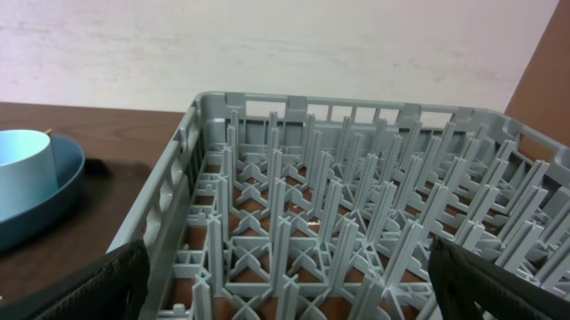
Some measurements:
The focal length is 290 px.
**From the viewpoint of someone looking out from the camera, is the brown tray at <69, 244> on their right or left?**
Left

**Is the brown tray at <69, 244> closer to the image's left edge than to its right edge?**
Yes

